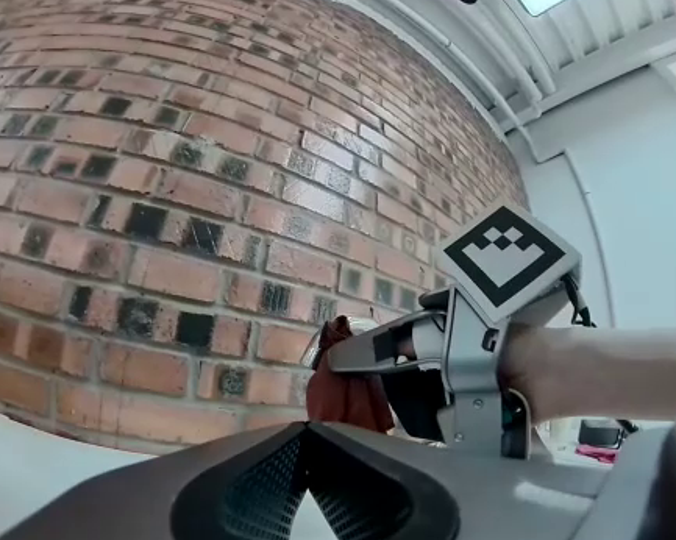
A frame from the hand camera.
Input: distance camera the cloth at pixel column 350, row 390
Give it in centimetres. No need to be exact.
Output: 16
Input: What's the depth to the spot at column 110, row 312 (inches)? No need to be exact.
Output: 8
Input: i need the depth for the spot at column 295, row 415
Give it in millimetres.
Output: 290
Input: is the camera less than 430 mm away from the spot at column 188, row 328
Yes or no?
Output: Yes.
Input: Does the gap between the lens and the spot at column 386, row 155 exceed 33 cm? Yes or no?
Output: Yes.
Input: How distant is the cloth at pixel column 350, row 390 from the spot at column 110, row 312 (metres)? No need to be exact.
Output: 0.28
